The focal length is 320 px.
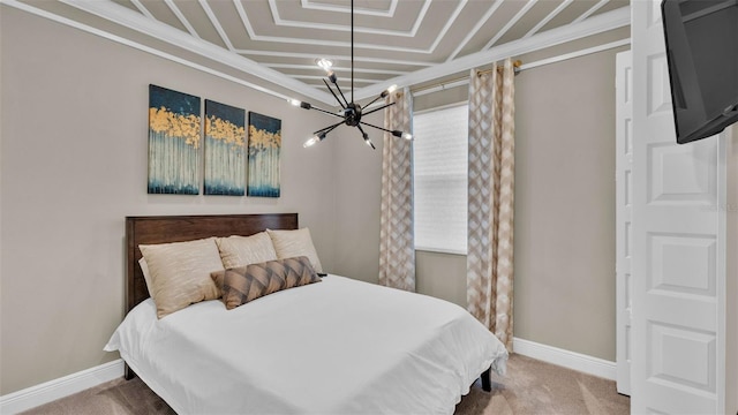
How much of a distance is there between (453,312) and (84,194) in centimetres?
262

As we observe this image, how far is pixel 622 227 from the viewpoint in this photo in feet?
7.29

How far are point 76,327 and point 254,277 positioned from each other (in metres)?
1.21

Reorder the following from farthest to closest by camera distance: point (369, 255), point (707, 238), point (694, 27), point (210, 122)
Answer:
point (369, 255) → point (210, 122) → point (707, 238) → point (694, 27)

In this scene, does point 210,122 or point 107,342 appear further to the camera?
point 210,122

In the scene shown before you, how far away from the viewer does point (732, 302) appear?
138 centimetres

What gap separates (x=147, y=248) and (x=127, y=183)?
1.78 ft

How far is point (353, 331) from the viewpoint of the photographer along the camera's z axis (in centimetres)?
175

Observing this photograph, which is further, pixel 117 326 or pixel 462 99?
pixel 462 99

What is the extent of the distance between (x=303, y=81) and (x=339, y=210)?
1.59 meters

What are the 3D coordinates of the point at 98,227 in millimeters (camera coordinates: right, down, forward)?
(-1913, 143, 2230)

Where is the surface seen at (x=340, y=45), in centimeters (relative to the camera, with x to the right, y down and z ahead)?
(-25, -142, 277)

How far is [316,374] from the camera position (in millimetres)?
1354

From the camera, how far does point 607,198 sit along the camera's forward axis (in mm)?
2389

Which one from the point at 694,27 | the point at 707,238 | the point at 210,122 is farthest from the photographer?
the point at 210,122

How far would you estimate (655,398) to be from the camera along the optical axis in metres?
1.40

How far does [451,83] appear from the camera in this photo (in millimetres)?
3111

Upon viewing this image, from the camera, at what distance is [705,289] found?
131cm

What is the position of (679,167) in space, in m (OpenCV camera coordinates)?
(1.34, -0.17, 1.36)

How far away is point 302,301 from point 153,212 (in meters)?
1.42

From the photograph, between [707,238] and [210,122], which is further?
[210,122]

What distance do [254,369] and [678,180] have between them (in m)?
2.04

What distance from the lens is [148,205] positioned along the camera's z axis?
2.48m
